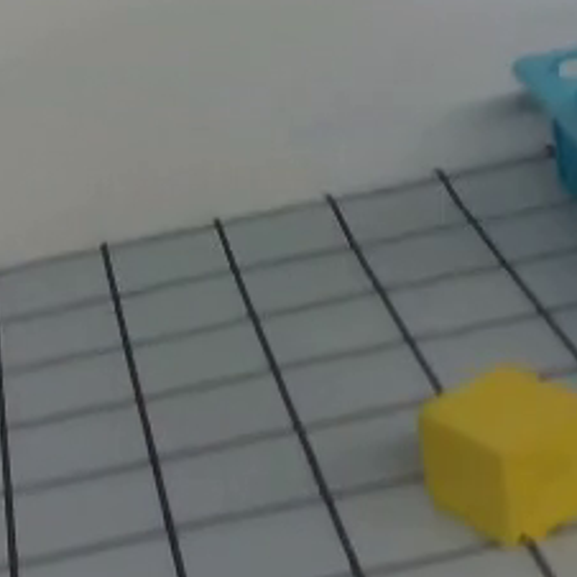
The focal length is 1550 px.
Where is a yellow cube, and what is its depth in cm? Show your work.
Position in the image: (509, 442)
Endpoints: (498, 368), (523, 537)
Size in pixels = √((523 − 498)² + (537 − 368)²) = 171 px
Physical size ≈ 5.3 cm
Distance = focal length × physical size / size in pixels = 1550 × 5.3 / 171 = 48.0 cm
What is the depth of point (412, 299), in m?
0.620
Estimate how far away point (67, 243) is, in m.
0.687
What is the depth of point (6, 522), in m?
0.525
